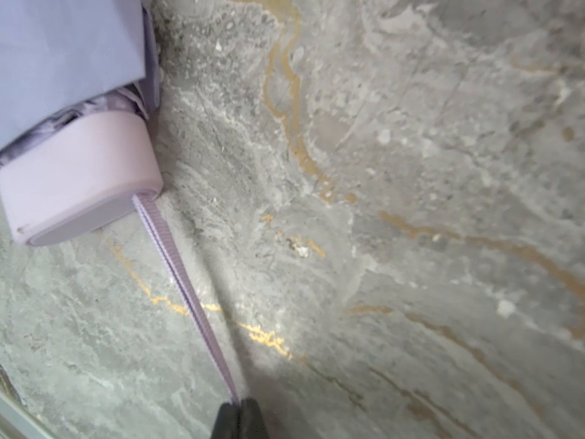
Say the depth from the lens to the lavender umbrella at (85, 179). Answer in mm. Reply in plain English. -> It's about 88 millimetres away.
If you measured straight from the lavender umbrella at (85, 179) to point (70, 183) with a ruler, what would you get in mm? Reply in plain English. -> Somewhere around 5 millimetres.
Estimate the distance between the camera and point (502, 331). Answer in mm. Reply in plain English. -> Roughly 86 millimetres.
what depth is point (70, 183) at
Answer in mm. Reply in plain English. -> Close to 88 millimetres.
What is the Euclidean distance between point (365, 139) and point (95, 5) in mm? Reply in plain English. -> Somewhere around 86 millimetres.
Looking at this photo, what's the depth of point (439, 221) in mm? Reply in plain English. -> Estimated at 90 millimetres.
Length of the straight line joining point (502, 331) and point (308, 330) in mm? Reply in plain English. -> Best guess: 47 millimetres.
